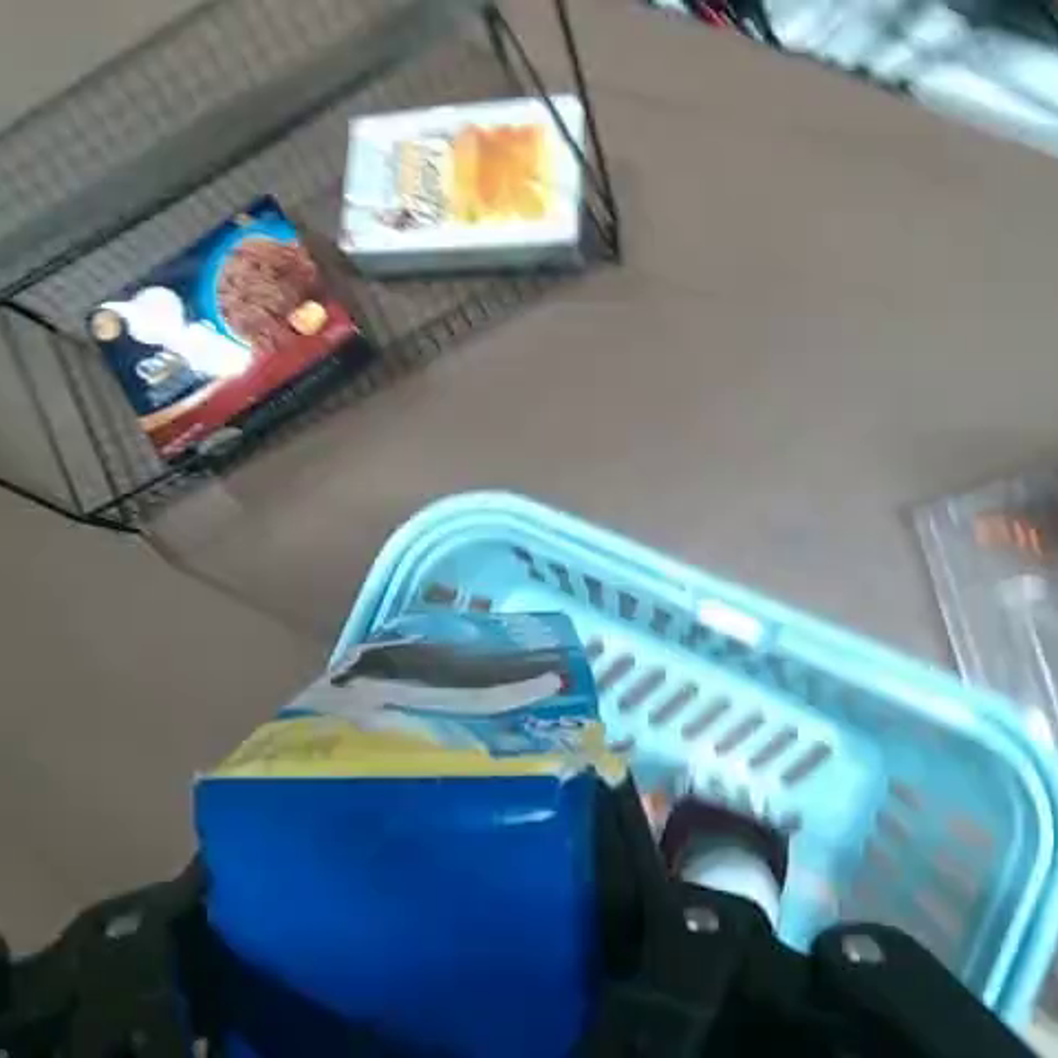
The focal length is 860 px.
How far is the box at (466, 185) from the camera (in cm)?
58.6
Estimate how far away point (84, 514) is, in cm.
63.0
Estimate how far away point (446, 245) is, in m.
0.555
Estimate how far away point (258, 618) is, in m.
0.598
